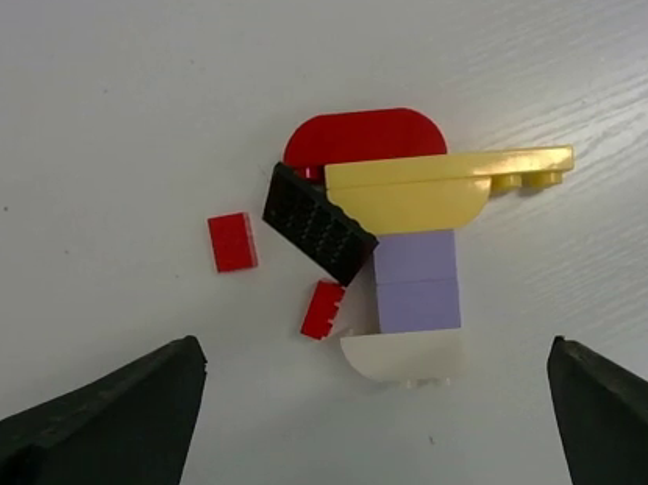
### If the long flat yellow plate seen at <442, 184> gets towed away from the middle of the image, which side goes last, left or right?
1) right
2) left
2

### If the pale purple brick seen at <420, 289> and the black studded brick seen at <317, 223> were both pushed leftward across the camera's view, which of the pale purple brick seen at <420, 289> or the black studded brick seen at <317, 223> would be in the lead?
1) the pale purple brick
2) the black studded brick
2

### To keep a tool well away from the pale purple brick seen at <420, 289>, on which side of the black studded brick seen at <317, 223> should it wait, right or left in the image?
1) right
2) left
2

### If a curtain were drawn across the photo starting from the left edge, would the long flat yellow plate seen at <442, 184> be hidden before the centre is?
1) yes
2) no
2

